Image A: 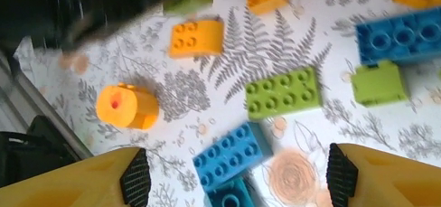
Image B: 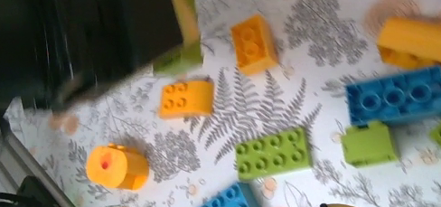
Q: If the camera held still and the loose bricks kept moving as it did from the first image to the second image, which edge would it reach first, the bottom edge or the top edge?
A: the bottom edge
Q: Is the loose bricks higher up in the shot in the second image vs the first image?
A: no
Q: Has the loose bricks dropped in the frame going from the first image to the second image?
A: yes
